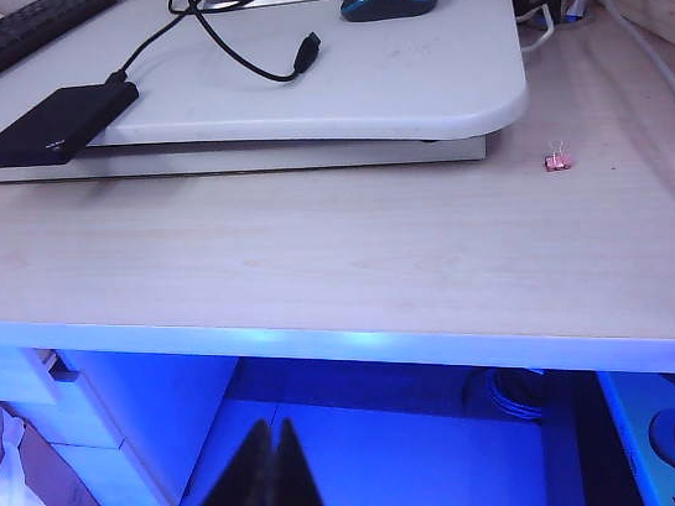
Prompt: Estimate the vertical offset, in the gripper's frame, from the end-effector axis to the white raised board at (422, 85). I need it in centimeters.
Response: down by 5.7 cm

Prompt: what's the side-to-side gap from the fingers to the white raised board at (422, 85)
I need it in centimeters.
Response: right by 6.9 cm

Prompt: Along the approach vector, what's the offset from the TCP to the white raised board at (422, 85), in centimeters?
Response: 33.5 cm

